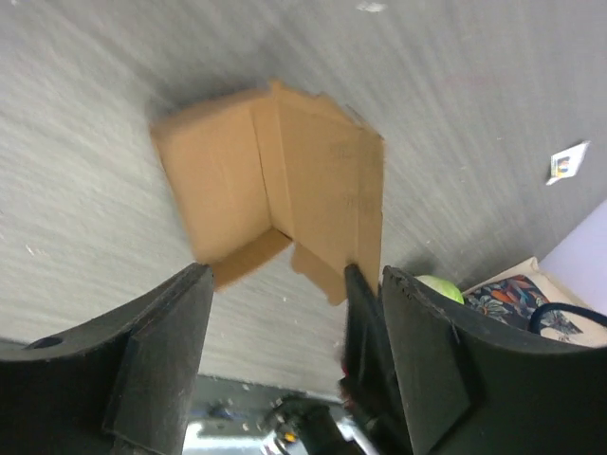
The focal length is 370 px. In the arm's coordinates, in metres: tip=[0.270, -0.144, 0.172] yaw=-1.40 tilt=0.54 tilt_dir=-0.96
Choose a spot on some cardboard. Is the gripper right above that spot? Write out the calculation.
Cardboard: at (270, 168)
Going straight down, the gripper lands at: (193, 139)
Error right in the image ≈ 0.054 m
Error up in the image ≈ -0.034 m
Image right, in the arm's axes = (cos(yaw), sin(yaw)) = (cos(-1.40), sin(-1.40)) = (0.170, -0.985)
Image up, in the arm's axes = (-sin(yaw), cos(yaw)) = (0.985, 0.170)
Move = error right * image right + error up * image up = 0.054 * (0.170, -0.985) + (-0.034) * (0.985, 0.170) = (-0.024, -0.059) m
New position = tip + move = (0.270, -0.144) + (-0.024, -0.059) = (0.246, -0.203) m
Length of the move = sqrt((-0.024)^2 + (-0.059)^2) = 0.064 m
Lined up (within 0.02 m)? 0.064 >= 0.02, so no
